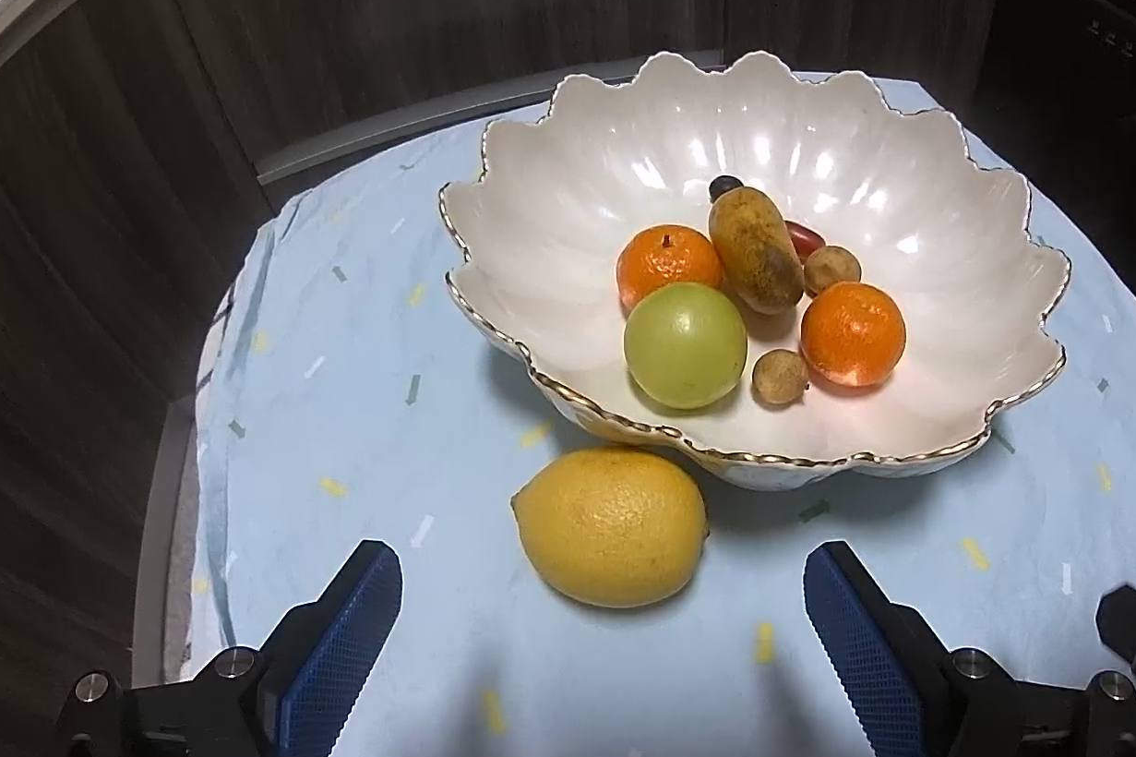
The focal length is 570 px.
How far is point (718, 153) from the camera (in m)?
0.315
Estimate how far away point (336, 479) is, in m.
0.226
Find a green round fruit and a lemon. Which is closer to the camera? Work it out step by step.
Green round fruit: pixel (683, 335), depth ≈ 20.0 cm
Lemon: pixel (611, 522), depth ≈ 16.1 cm
Comparison: 16.1 < 20.0
Answer: lemon
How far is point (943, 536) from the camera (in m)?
0.192
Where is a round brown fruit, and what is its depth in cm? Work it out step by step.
Location: (781, 377)
Opposite edges: (780, 349), (780, 406)
Size in pixels = 406 − 349 = 57 px
Physical size ≈ 2.3 cm
Depth = focal length × physical size ÷ size in pixels = 570 × 2.3 ÷ 57 = 23.0 cm
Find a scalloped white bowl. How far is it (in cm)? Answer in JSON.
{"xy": [934, 226], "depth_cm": 26.3}
